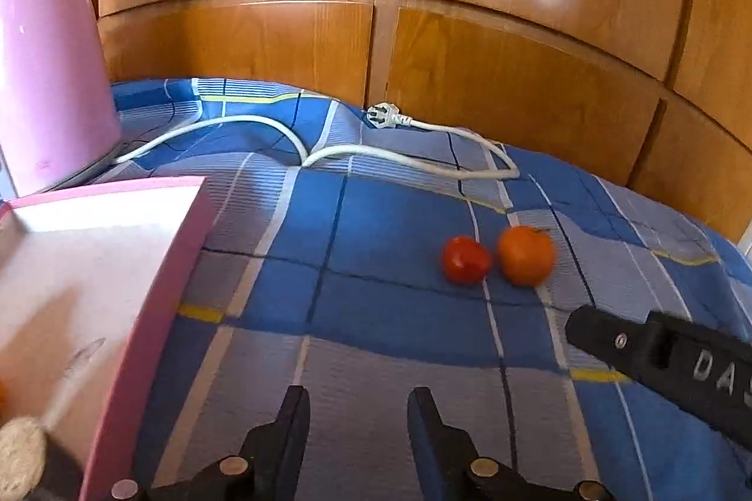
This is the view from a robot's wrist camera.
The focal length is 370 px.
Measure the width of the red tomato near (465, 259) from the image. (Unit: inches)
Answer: 1.2 inches
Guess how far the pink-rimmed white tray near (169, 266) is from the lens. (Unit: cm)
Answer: 14.8 centimeters
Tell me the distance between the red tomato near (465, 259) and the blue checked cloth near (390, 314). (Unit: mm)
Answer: 55 millimeters
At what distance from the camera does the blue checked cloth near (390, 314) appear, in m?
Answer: 0.184 meters
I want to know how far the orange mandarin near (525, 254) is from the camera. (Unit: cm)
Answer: 20.0 centimeters
